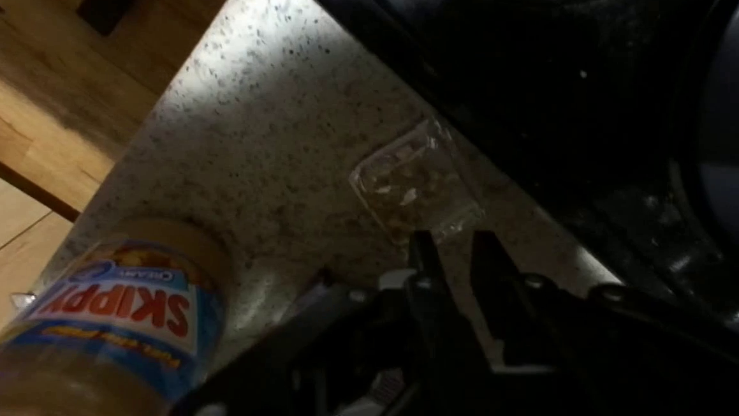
Euclidean distance the Skippy jar at pixel (124, 319) to the surface at (60, 27): 1.091 metres.
the counter at pixel (261, 133) z-depth: 0.296 metres.
Euclidean distance the surface at (285, 196) to the counter at pixel (261, 133): 0.045 metres.
the stove at pixel (548, 89)-the Skippy jar at pixel (124, 319) closer to camera: The Skippy jar.
lens-to-surface at (449, 118) distance: 0.296 metres.
